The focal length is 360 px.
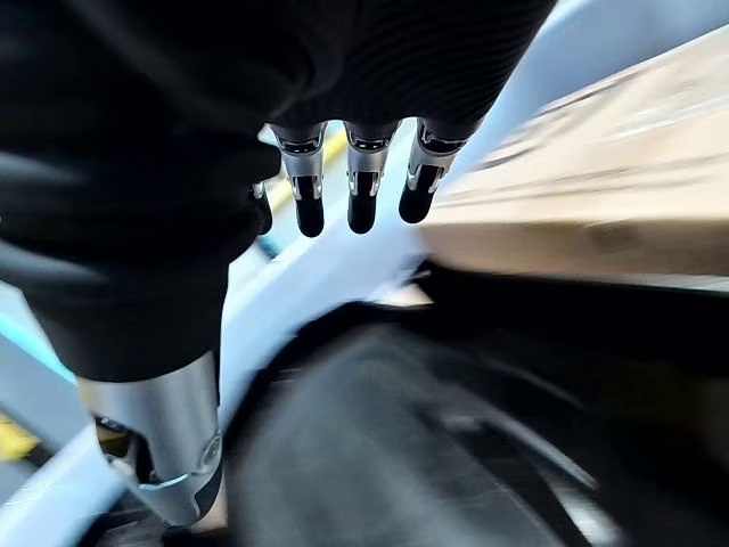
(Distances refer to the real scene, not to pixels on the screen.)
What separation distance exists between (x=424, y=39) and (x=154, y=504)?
0.113m

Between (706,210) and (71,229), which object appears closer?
(71,229)

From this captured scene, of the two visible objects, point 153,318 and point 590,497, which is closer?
point 153,318

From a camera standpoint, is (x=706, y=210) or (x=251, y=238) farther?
(x=706, y=210)

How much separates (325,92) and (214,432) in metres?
0.080

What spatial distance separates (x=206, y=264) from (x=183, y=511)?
6.9 cm

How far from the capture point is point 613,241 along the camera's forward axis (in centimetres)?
13.5

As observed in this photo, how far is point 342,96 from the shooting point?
0.072 meters

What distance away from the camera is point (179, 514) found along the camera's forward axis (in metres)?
0.090

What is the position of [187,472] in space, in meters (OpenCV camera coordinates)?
(-0.037, 0.042, 0.085)

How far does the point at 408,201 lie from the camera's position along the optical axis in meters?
0.152

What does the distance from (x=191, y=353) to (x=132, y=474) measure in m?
0.034

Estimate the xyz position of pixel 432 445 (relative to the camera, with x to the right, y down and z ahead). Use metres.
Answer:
(0.035, 0.064, 0.150)

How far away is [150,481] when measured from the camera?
0.085 m

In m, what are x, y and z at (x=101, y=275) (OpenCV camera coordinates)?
(-0.035, -0.002, 0.051)

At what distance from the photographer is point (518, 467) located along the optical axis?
0.474 feet

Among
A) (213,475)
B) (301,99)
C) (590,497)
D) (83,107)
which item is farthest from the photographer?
(590,497)

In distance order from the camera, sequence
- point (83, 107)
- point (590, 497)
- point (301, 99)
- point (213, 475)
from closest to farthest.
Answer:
1. point (83, 107)
2. point (301, 99)
3. point (213, 475)
4. point (590, 497)

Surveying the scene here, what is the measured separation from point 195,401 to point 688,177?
163mm

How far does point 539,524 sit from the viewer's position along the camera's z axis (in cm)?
12.6

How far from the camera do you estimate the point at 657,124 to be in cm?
15.4

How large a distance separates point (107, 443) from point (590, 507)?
149mm

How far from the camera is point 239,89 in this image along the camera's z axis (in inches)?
1.91
